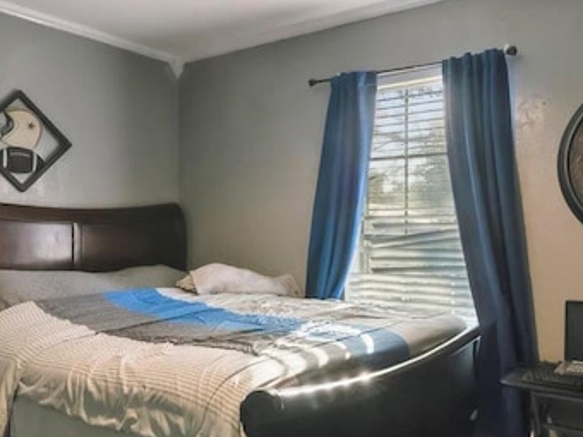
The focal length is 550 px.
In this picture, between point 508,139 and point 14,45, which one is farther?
point 14,45

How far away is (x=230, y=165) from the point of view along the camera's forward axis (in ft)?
12.5

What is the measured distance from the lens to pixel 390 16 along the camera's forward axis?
10.1ft

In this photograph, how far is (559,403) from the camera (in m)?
2.39

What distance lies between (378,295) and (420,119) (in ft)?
3.37

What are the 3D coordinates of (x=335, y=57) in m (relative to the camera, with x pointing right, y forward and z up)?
(0.27, 3.31, 0.95)

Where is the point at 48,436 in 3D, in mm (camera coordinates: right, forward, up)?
(-789, 1871, -718)

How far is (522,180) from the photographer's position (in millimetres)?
2553

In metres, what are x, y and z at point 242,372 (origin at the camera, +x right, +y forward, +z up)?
(-0.13, 1.53, -0.43)

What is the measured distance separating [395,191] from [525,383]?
1344 mm

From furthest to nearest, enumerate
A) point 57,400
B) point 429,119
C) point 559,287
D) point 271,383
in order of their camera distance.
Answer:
point 429,119
point 559,287
point 57,400
point 271,383

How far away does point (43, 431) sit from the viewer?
1894 mm

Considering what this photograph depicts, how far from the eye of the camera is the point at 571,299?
2387 mm

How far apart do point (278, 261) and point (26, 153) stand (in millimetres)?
1575

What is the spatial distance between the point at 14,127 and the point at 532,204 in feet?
9.28

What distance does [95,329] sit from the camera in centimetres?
227

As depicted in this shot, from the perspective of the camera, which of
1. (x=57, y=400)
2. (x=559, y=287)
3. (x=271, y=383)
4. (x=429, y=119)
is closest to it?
(x=271, y=383)

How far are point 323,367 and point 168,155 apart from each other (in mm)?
2740

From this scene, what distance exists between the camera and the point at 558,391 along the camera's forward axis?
1.98 metres

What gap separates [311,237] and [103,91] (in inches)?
66.3

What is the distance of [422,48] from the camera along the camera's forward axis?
2933mm

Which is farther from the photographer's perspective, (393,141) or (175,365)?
(393,141)

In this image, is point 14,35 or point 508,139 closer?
point 508,139
